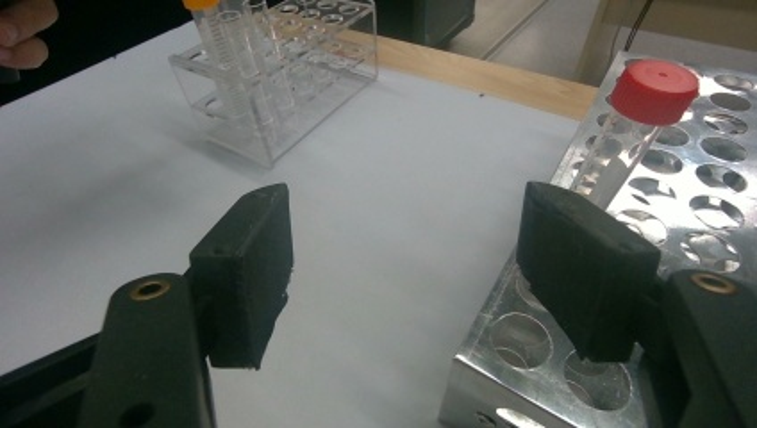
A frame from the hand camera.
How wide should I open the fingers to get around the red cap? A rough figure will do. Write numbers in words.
Two centimetres
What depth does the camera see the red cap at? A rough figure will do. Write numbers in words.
Eleven centimetres
